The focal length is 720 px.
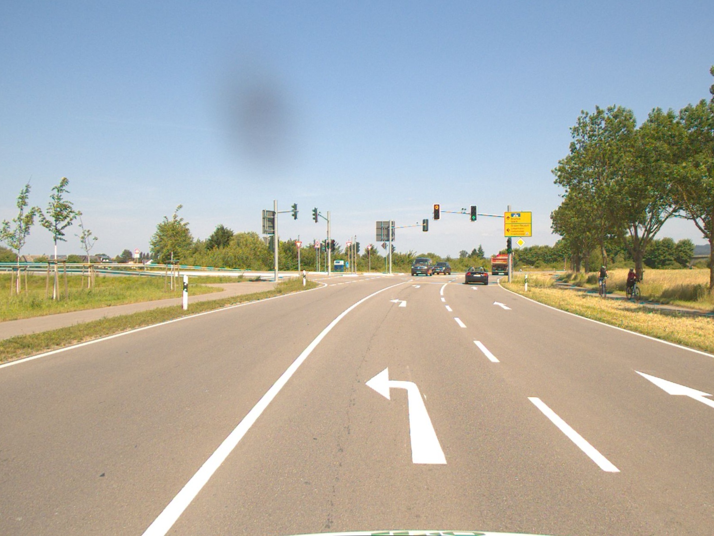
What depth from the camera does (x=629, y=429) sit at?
6.70m

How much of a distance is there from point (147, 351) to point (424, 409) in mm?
6385

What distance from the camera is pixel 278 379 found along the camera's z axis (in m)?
9.48

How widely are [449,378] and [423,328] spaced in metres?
7.27

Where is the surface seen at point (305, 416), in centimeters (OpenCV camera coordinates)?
(-51, 140, 719)

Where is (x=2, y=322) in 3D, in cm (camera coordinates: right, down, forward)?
(-1027, 151, 2142)

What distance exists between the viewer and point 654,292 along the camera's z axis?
42242mm

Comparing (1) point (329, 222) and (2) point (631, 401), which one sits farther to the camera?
(1) point (329, 222)

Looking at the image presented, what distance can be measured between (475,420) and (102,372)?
5.56 m

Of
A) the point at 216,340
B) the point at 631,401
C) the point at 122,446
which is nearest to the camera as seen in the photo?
the point at 122,446

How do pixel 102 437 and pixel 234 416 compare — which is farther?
pixel 234 416

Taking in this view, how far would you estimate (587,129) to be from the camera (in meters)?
49.6

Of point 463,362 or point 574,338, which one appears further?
point 574,338

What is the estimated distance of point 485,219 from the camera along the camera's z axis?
195ft

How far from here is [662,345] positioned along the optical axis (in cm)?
1383

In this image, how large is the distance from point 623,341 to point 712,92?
13489mm

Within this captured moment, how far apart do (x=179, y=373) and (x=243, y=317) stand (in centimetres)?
996

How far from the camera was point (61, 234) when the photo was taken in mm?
29803

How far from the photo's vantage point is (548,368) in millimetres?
10561

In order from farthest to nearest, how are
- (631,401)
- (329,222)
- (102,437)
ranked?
(329,222) > (631,401) > (102,437)

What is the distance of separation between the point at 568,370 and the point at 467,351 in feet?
7.82

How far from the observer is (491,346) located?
519 inches

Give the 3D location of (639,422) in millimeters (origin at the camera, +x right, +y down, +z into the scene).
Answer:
(2778, 1448, 6971)
